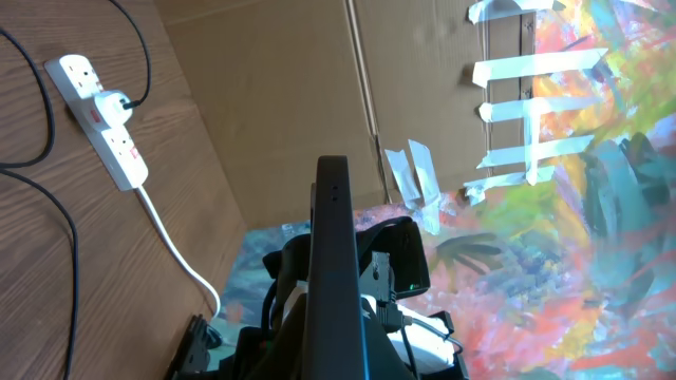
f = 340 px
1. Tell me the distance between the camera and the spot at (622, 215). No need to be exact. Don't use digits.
One hundred seven centimetres.
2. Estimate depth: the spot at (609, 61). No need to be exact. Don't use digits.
Eighty-seven centimetres.
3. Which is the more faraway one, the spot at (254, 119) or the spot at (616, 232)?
The spot at (616, 232).
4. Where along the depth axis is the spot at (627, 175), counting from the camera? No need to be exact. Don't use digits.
One hundred one centimetres.
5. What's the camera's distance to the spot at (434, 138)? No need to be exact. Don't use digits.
Ninety-four centimetres.
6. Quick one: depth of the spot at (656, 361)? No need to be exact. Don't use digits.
One hundred thirty-seven centimetres.
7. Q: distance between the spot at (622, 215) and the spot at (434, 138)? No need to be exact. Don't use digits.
Sixty-nine centimetres.
